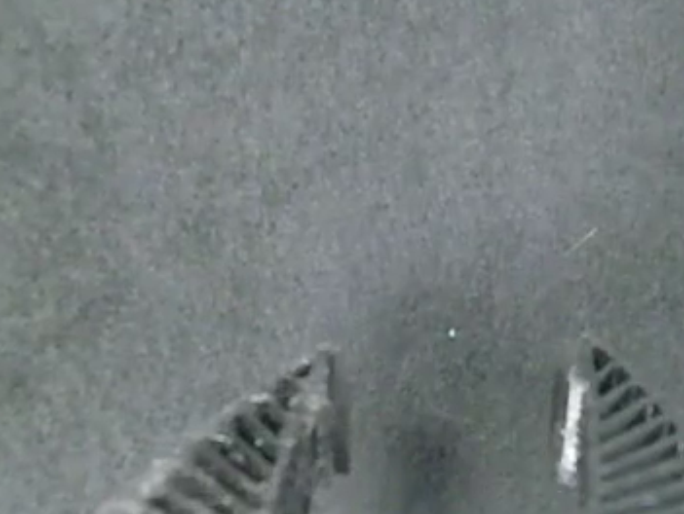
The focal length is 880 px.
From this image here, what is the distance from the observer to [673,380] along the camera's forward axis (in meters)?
0.15

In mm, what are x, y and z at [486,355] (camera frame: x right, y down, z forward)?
(24, 17, 147)

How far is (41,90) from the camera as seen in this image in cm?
14.2

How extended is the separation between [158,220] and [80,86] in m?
0.02

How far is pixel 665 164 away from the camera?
0.15 m

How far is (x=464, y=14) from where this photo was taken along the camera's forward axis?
14.7 cm

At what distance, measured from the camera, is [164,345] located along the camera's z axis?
143mm

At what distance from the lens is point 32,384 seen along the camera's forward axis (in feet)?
0.46

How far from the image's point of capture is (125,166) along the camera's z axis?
14.3cm

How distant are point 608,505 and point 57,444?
0.09m

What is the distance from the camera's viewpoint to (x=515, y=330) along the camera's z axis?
0.15m

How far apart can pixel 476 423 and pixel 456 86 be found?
2.23 inches

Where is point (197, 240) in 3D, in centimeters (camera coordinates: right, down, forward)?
(-2.3, -0.3, 14.3)

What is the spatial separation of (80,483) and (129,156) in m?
0.05

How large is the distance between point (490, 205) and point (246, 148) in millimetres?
41

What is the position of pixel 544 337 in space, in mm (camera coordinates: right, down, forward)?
(34, 14, 148)

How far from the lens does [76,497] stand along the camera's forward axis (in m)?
0.14

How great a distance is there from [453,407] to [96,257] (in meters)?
0.06
